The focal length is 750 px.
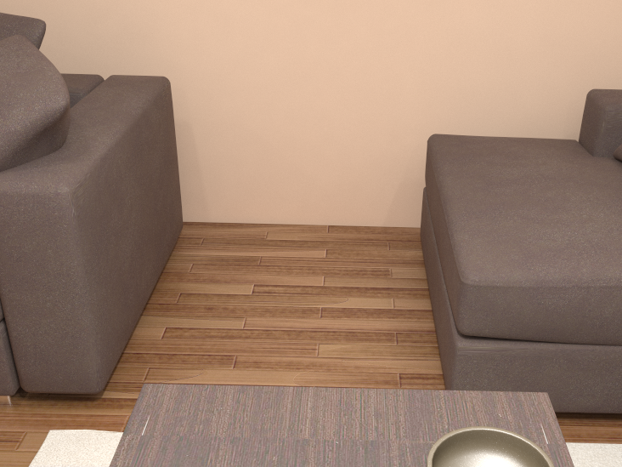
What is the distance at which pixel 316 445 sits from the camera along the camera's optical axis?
142 cm

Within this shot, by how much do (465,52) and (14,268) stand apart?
2.06m

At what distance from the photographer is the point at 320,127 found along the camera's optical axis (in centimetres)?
346

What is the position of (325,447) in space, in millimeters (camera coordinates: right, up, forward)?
(26, -406, 1414)

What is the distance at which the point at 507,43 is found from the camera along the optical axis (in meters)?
3.25

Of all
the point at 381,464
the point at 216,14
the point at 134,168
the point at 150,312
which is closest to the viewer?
the point at 381,464

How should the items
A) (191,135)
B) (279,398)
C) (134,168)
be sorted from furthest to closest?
(191,135) → (134,168) → (279,398)

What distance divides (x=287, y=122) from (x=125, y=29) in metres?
0.79

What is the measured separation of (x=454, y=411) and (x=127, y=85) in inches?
81.0

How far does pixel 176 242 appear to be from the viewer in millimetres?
3503

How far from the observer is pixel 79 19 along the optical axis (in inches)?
131

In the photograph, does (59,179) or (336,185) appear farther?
(336,185)

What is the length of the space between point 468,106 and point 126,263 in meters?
1.69

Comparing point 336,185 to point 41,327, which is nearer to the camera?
point 41,327

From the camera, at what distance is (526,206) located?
2.41m

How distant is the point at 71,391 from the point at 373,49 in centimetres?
188

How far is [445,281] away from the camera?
245 centimetres

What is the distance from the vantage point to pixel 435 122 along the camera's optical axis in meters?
3.42

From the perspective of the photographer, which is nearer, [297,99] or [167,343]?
[167,343]

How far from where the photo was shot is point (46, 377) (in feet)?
7.71

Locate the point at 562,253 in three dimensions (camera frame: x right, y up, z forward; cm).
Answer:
(73, -6, 216)

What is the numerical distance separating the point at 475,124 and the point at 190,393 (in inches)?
88.7

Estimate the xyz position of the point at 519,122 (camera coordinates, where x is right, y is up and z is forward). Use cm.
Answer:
(95, 51, 340)
